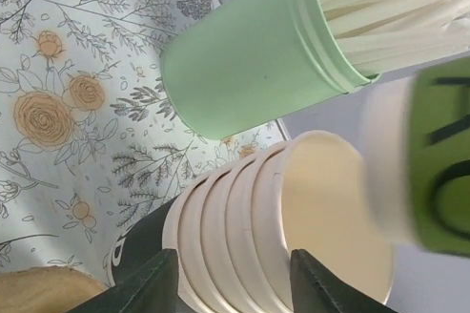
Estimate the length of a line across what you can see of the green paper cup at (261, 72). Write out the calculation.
Actual size ≈ 9.7 cm
Opposite edges: (225, 4), (284, 115)
Size in pixels = √((284 - 225)² + (115 - 4)²) = 126 px
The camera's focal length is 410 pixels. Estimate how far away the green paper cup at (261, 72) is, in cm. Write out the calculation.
Distance from the camera = focal length × actual size / size in pixels = 410 × 9.7 / 126 = 31.6 cm
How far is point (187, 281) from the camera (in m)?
0.184
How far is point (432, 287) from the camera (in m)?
0.576
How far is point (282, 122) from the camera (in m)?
0.512
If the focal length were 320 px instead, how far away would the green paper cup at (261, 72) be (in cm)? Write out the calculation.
Distance from the camera = focal length × actual size / size in pixels = 320 × 9.7 / 126 = 24.6 cm
